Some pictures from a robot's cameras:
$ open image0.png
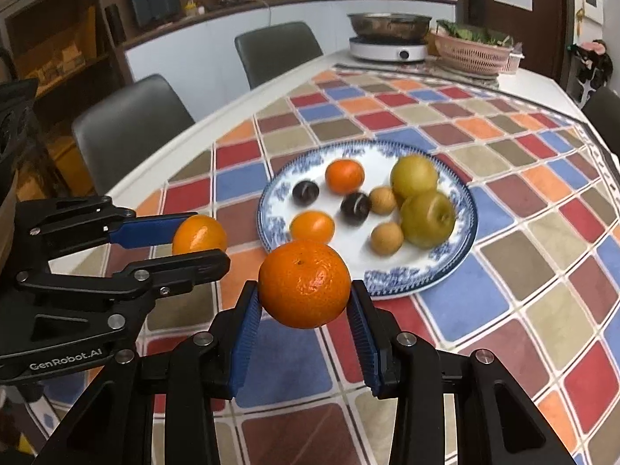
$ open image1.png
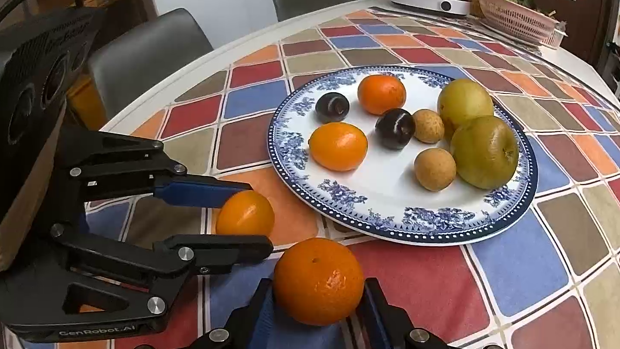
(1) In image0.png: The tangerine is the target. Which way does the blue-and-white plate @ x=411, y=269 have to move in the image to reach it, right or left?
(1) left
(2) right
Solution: (1)
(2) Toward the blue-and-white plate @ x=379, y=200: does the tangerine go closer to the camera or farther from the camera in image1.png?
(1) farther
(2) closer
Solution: (1)
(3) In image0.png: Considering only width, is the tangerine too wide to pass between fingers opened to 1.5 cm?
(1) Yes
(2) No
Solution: (1)
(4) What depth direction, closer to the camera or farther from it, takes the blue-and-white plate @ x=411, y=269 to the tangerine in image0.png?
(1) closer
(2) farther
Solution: (1)
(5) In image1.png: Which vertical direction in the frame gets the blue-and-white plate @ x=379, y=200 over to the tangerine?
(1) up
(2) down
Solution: (2)
